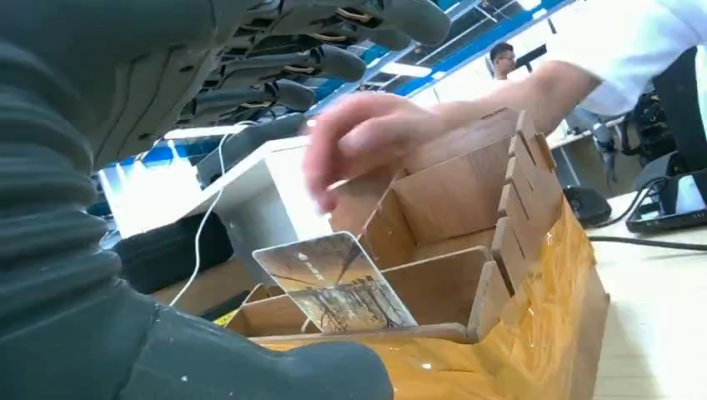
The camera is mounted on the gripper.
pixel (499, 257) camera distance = 13cm
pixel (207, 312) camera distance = 71cm
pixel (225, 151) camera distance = 61cm
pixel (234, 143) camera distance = 60cm
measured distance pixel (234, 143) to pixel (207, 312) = 34cm
